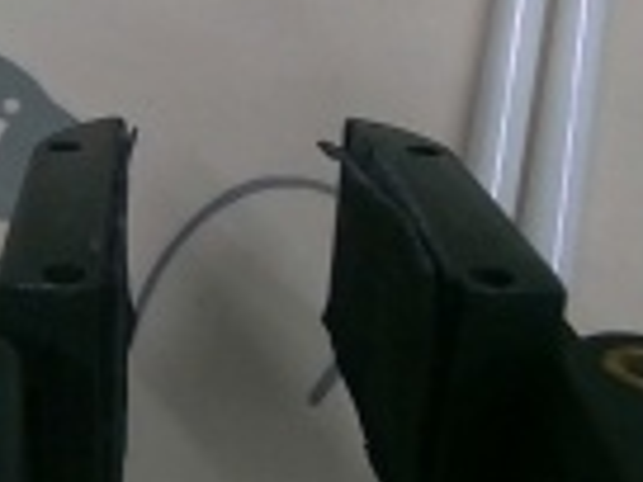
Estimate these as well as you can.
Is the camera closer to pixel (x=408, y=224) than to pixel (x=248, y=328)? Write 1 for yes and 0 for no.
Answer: 1
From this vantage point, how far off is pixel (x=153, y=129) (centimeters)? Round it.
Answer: 13
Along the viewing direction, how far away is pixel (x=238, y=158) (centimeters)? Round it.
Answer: 13
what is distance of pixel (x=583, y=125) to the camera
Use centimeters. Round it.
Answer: 14
